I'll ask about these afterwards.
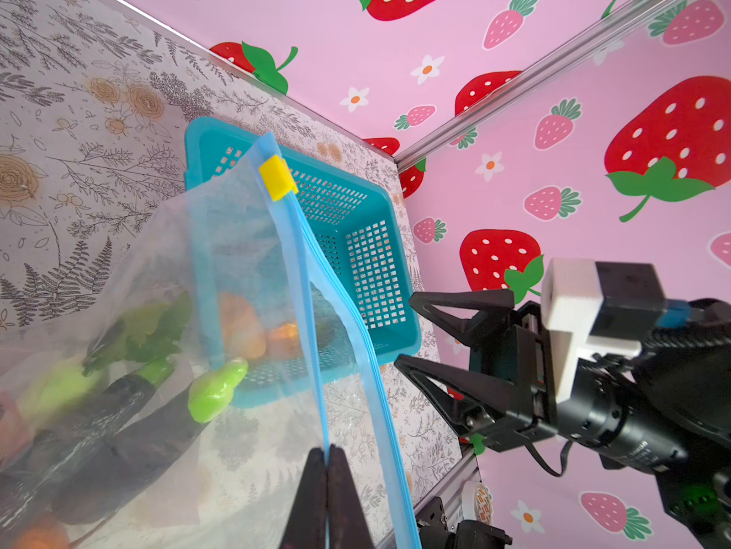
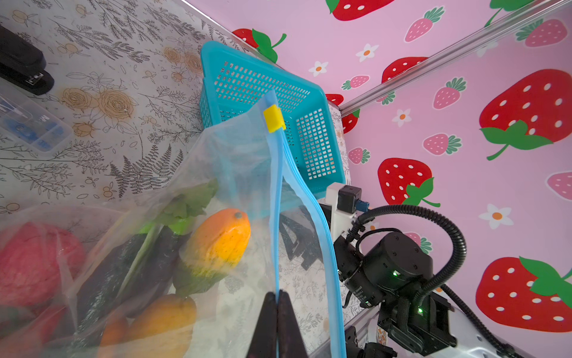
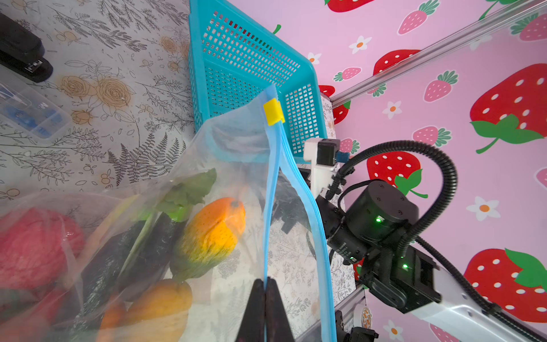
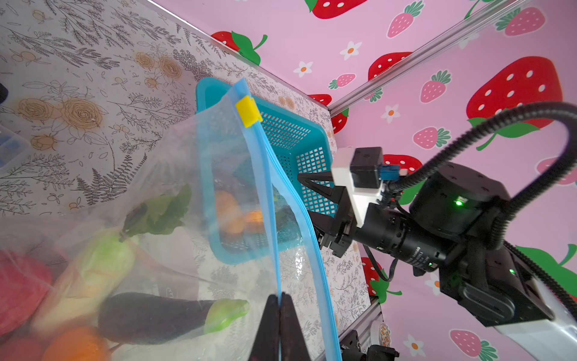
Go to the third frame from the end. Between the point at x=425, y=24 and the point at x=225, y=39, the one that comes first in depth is the point at x=225, y=39.
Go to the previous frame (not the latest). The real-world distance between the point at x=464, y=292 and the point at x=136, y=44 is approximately 59.3 cm.
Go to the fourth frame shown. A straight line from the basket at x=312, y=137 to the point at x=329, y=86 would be 33.3 cm long.
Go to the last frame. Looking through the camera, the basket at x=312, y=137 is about 53.6 cm away.
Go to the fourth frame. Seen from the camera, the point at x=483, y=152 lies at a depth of 56.4 cm.
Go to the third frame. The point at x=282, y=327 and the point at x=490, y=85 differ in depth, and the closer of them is the point at x=282, y=327.
